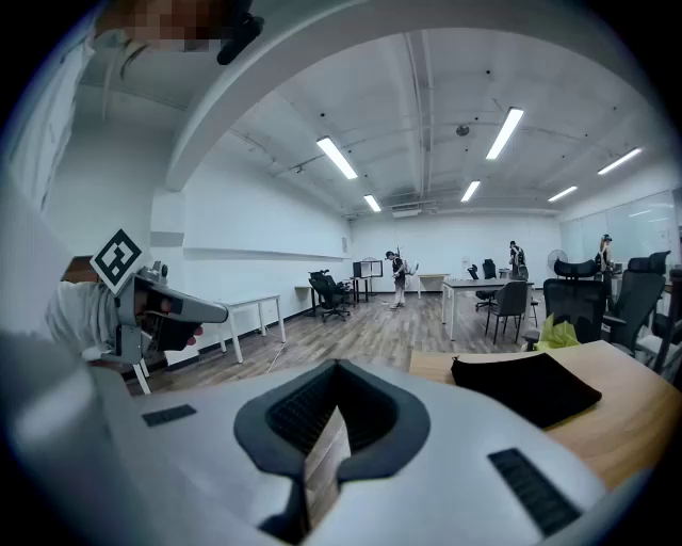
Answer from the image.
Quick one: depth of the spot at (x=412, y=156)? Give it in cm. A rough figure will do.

275 cm.

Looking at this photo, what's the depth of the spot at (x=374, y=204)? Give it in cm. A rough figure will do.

402 cm.

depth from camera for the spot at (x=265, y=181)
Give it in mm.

2747 mm.

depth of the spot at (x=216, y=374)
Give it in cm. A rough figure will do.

136 cm.

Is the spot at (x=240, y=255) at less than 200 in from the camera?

Yep.

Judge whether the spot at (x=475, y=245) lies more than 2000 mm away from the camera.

Yep.

